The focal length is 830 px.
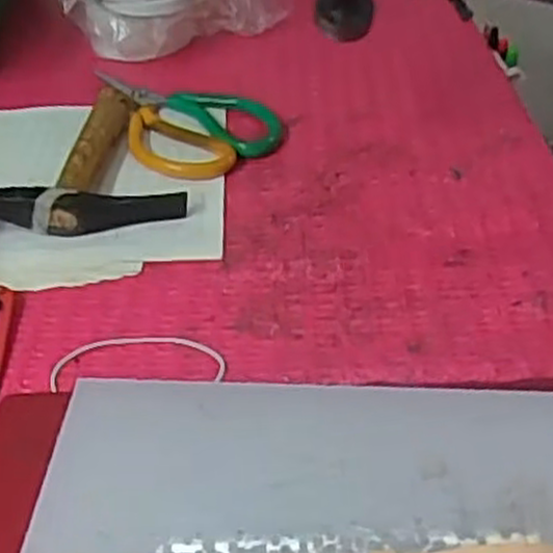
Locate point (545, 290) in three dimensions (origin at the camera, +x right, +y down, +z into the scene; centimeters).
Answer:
(13.8, 0.7, 44.6)

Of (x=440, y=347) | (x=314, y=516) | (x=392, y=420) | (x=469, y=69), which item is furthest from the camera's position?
(x=469, y=69)

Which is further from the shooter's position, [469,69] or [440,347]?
[469,69]

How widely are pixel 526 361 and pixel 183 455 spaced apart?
176 mm

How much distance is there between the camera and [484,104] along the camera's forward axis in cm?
61.2

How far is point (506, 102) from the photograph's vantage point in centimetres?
60.7

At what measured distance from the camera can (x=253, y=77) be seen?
0.749 meters

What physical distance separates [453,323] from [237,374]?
0.113 metres

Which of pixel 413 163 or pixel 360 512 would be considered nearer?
pixel 360 512

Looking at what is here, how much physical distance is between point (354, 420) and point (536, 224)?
21.7cm

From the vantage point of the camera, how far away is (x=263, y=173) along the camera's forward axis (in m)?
0.550

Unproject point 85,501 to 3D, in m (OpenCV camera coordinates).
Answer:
(-0.071, 0.083, 0.302)

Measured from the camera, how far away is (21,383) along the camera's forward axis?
1.342 ft

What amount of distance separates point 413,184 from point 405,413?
0.221 m

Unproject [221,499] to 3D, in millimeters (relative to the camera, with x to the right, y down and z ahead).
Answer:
(-20, 82, 303)

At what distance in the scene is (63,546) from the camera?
28.7 centimetres

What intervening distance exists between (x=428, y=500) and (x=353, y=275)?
0.587ft

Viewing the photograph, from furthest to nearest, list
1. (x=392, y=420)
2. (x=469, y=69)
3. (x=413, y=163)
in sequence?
1. (x=469, y=69)
2. (x=413, y=163)
3. (x=392, y=420)

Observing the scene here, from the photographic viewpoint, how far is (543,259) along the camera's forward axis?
0.467 meters

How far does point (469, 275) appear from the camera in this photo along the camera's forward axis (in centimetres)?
45.9

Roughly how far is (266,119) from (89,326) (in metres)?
0.239

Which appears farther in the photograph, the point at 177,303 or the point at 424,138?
the point at 424,138

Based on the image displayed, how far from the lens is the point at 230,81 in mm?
746
